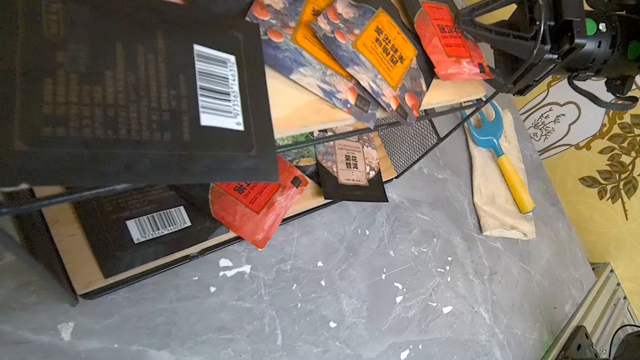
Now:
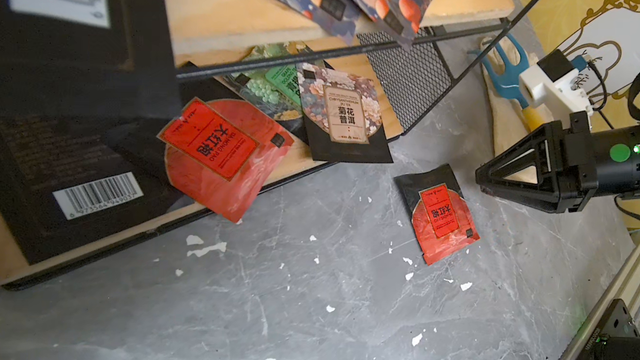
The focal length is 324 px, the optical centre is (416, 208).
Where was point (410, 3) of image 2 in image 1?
[412, 96]
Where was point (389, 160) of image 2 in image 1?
[384, 199]
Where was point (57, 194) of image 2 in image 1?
[128, 223]
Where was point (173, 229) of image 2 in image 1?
[210, 253]
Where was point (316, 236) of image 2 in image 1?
[323, 262]
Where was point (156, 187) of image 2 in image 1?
[201, 219]
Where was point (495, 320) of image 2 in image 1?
[472, 340]
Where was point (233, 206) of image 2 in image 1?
[259, 235]
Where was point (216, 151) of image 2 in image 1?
[248, 190]
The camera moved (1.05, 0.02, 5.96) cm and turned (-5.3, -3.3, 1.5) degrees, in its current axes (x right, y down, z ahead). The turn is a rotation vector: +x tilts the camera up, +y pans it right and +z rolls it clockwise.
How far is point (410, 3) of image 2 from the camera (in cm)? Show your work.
Match in image 1: (412, 96)
Lens distortion: small, but non-square pixels can throw off triangulation
Depth ≈ 15.7 cm
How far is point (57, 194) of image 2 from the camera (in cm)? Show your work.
Match in image 1: (128, 223)
Lens distortion: small
Without the rotation = (128, 223) rotated by (5.3, 3.3, -1.5) degrees = (160, 200)
Disparity in x = 160 - 57 = 103 px
Pixels from centre = 160 - 416 = -256 px
Depth = (focal length * move right - pixels from centre * move ahead) / disparity = (324 * 1.05 - (-256) * 5.96) / 103 = (340.2 - (-1525.76)) / 103 = 1865.96 / 103 = 18.1 cm
